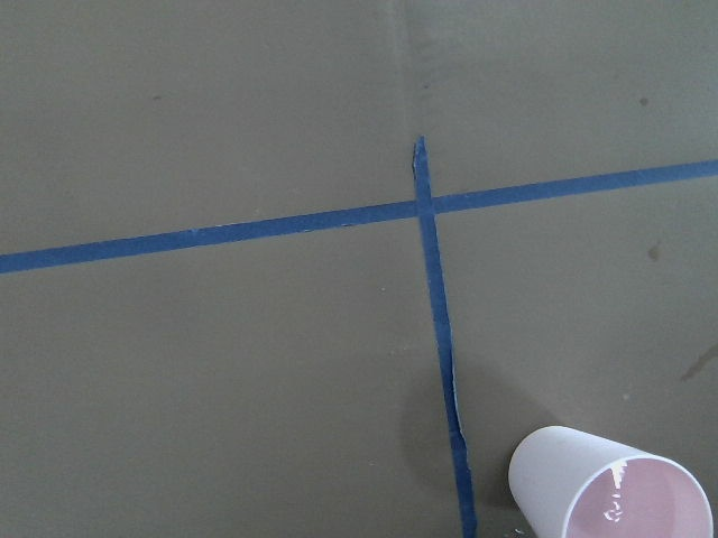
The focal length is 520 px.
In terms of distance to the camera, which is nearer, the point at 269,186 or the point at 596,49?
the point at 269,186

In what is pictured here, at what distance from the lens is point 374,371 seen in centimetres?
30.6

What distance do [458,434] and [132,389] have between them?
0.619 ft

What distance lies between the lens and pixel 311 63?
0.304 metres

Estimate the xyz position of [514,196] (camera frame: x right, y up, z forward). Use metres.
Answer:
(0.095, 0.046, 0.320)

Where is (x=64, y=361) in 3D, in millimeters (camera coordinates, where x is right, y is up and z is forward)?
(-161, -49, 284)

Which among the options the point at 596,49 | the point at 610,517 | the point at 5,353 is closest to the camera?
the point at 5,353

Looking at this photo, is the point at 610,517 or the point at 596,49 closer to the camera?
the point at 610,517

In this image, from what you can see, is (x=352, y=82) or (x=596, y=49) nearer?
(x=352, y=82)

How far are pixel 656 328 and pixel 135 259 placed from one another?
0.319 metres

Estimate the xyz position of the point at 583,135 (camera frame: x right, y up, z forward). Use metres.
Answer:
(0.140, 0.086, 0.326)

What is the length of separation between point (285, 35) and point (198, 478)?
10.13 inches

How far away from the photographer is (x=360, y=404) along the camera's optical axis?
0.305 meters

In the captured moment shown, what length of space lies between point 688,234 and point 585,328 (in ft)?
0.307

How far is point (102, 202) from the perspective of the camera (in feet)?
0.942

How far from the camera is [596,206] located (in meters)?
0.327

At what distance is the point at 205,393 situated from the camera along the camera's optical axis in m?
0.293

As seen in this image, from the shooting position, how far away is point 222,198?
0.296 meters

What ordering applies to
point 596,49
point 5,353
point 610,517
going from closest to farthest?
1. point 5,353
2. point 610,517
3. point 596,49

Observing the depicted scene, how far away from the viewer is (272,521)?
0.976 feet

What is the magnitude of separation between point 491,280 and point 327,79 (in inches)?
6.10

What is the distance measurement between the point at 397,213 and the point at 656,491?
0.667 feet

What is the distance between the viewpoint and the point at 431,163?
12.31 inches
